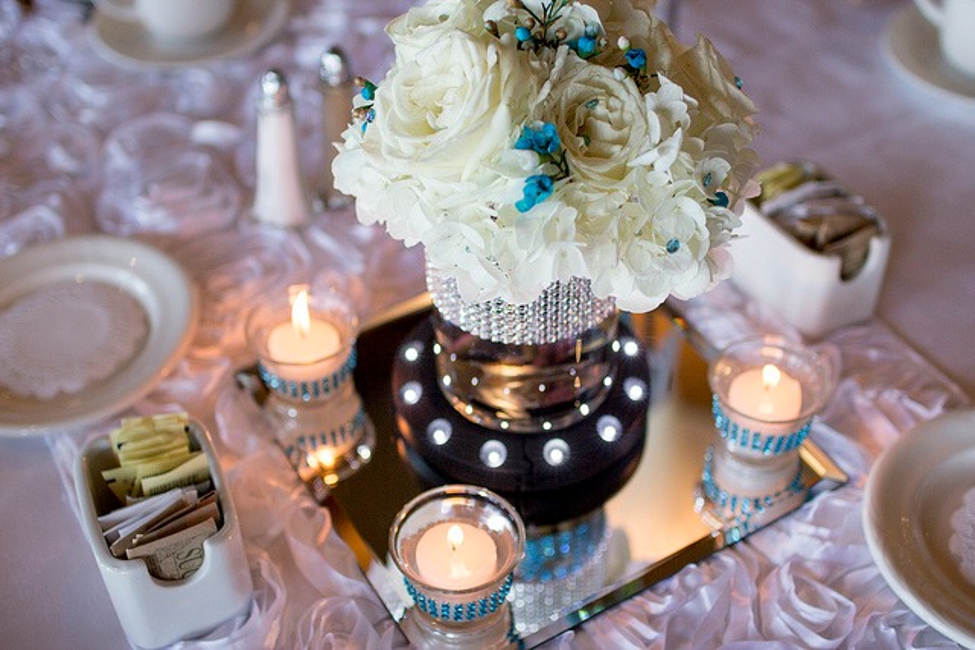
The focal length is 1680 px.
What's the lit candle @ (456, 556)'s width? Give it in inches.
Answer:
approximately 1.6 in
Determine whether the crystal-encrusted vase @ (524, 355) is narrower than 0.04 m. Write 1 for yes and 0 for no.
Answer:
0
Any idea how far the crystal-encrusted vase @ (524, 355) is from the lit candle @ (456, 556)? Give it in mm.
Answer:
approximately 114 mm
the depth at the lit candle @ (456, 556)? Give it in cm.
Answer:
approximately 82.9 cm
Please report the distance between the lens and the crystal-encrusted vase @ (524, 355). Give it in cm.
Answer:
approximately 87.6 cm
